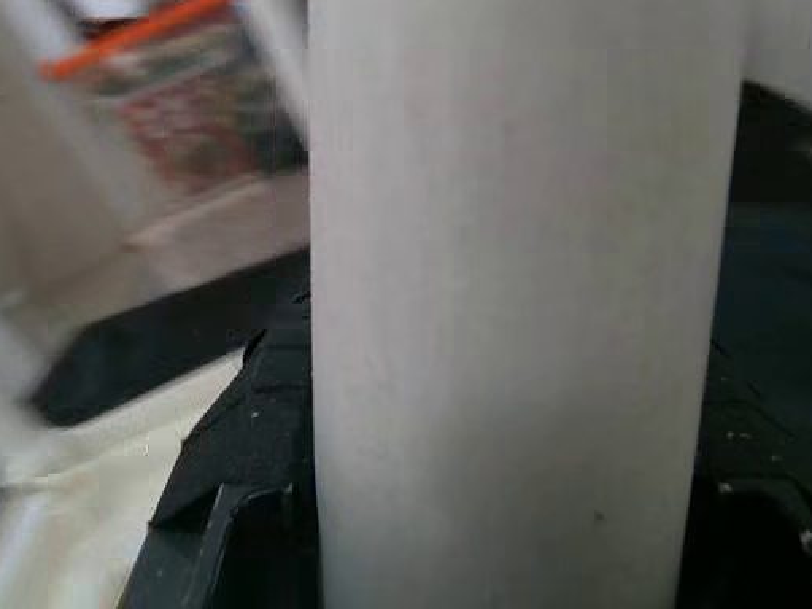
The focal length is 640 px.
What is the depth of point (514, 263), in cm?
5.2
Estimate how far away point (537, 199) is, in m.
0.052
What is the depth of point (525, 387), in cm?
5.3
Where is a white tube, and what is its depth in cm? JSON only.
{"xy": [531, 228], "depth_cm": 5.2}
